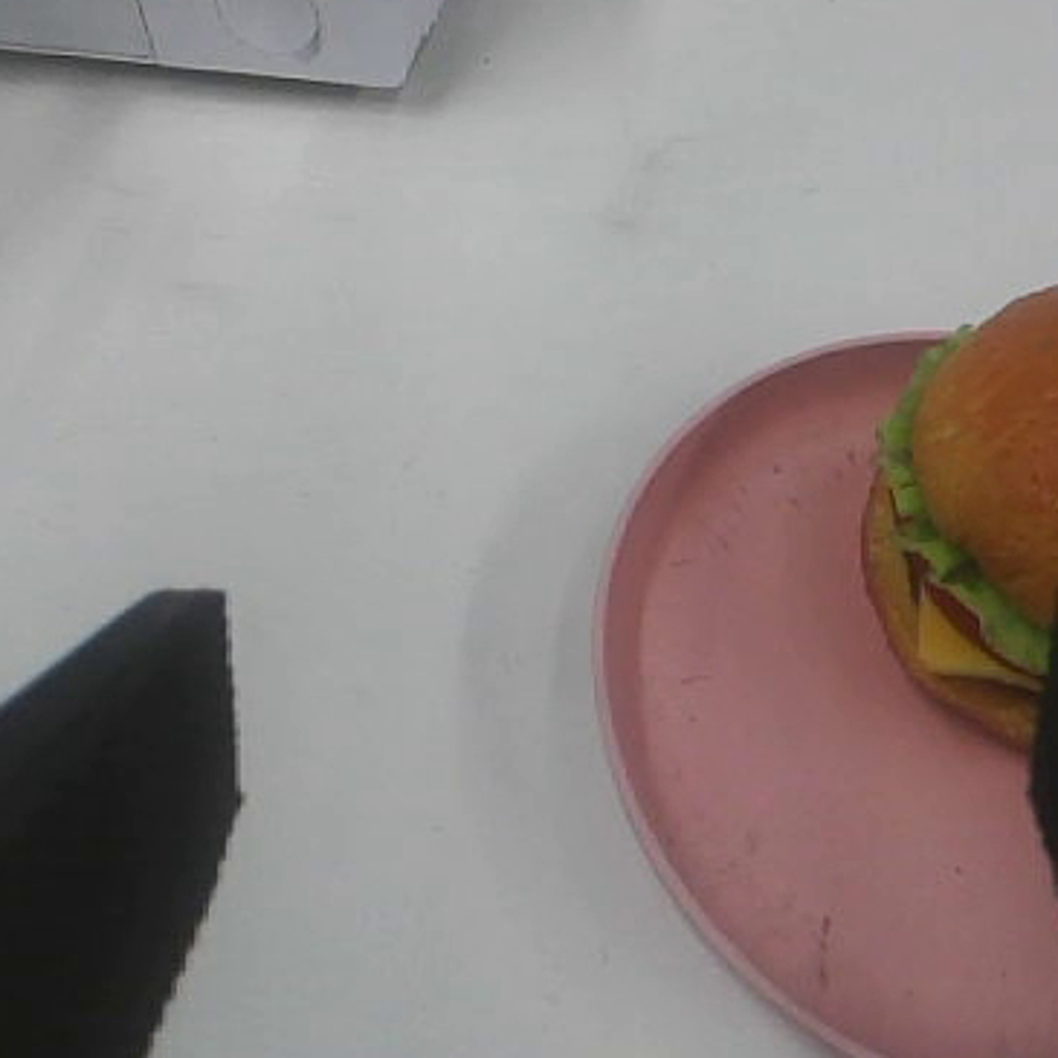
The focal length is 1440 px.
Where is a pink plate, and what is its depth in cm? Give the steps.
Location: (839, 830)
Edges: (623, 796), (949, 713)
Apparent size = √((949 − 623)² + (796 − 713)²) = 336 px
Physical size ≈ 9.1 cm
Depth = focal length × physical size ÷ apparent size = 1440 × 9.1 ÷ 336 = 39.0 cm
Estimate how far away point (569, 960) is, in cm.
34.4
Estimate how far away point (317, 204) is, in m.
0.512
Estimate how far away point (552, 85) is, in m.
0.559
